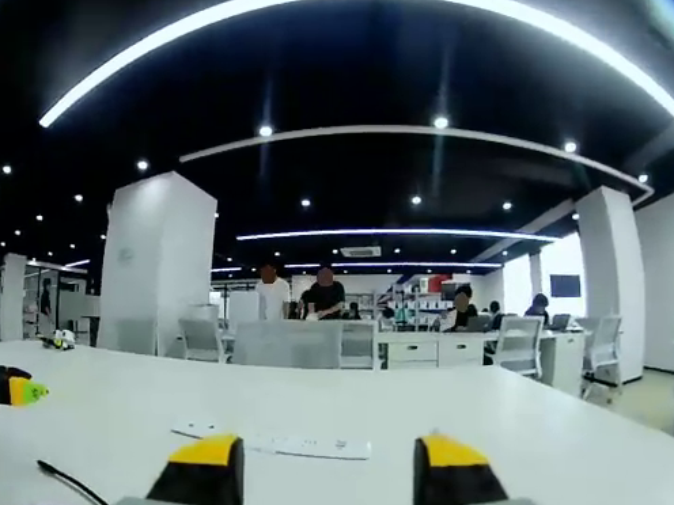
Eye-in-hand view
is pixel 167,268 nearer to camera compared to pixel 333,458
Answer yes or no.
No
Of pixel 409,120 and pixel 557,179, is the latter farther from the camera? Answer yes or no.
Yes
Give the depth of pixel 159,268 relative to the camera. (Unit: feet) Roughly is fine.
~8 ft
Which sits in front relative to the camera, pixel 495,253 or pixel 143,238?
Pixel 143,238
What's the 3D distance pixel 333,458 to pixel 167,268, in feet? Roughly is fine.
~10 ft
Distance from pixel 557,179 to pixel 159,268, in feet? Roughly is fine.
~17 ft
